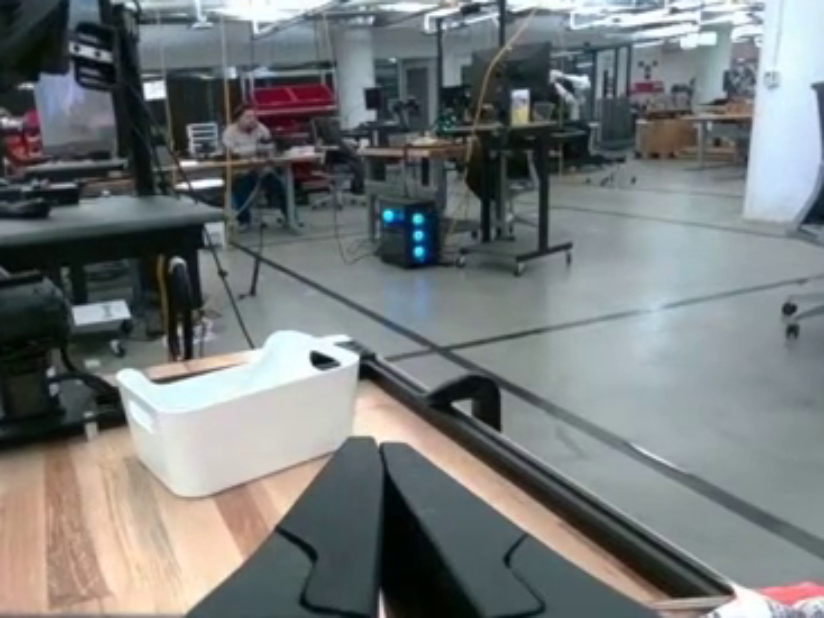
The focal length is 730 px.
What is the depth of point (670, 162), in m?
6.720
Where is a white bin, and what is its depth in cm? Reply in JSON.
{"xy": [254, 419], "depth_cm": 57.9}
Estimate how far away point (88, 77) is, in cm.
64.1
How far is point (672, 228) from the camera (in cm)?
573.7
